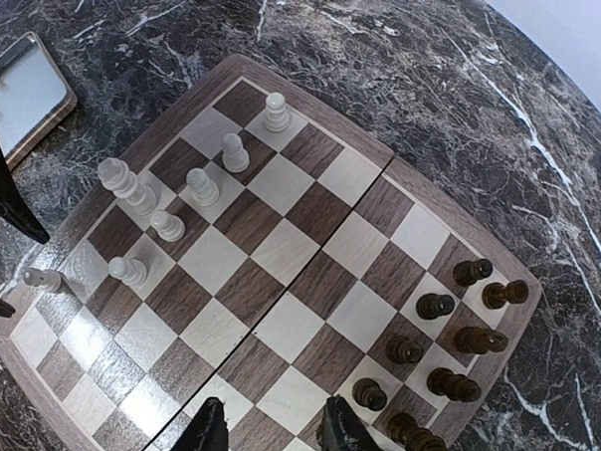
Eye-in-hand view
Question: Please estimate the fingertips' distance from the board at (290, 281).
Answer: 4.0 inches

